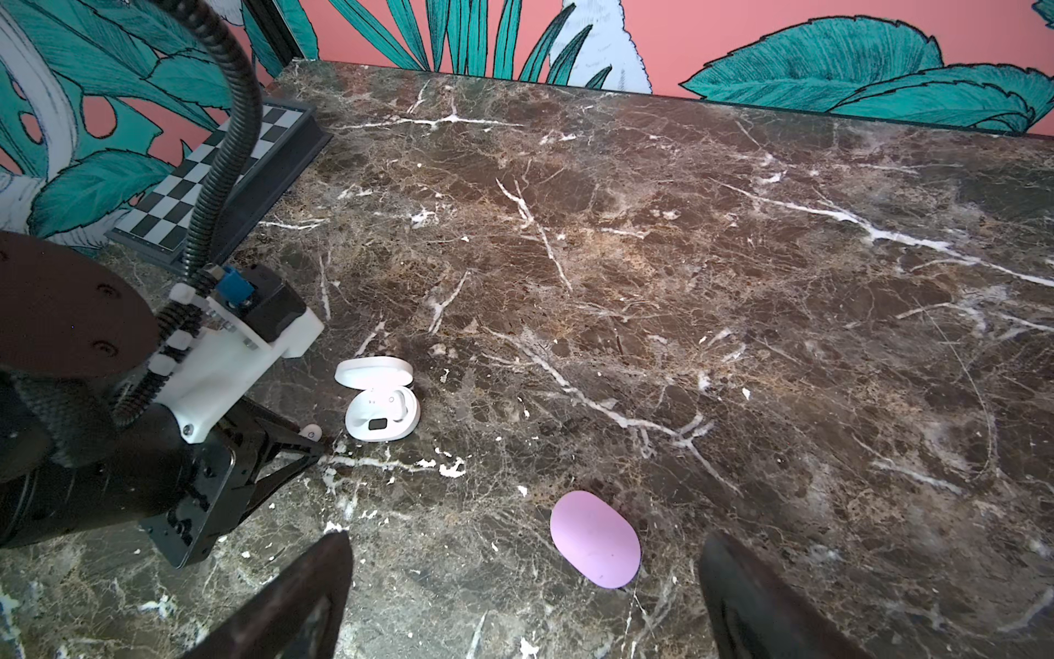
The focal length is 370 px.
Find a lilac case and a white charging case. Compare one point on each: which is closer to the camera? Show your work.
Lilac case: pixel (594, 539), depth ≈ 23.1 cm
White charging case: pixel (382, 417), depth ≈ 29.4 cm
Compare the depths: 23.1 < 29.4
Closer: lilac case
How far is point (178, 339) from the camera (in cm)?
16.5
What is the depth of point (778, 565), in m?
0.23
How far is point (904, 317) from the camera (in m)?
0.29
